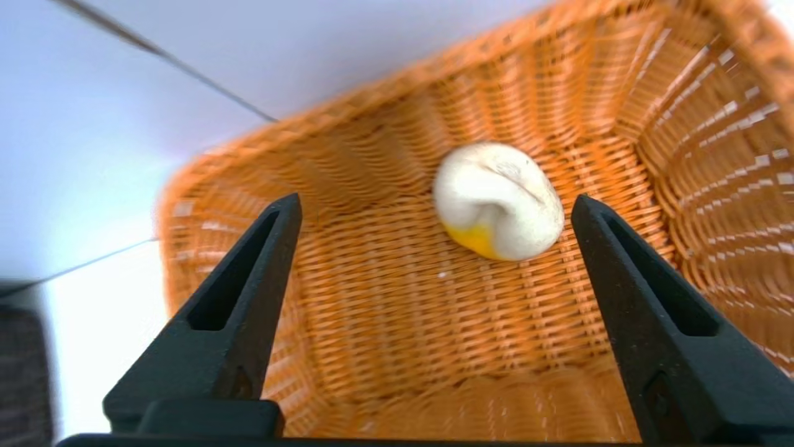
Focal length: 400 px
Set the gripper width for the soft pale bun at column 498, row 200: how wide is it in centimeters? 5.7 centimeters
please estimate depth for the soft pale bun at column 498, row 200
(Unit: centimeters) 19.1 centimeters
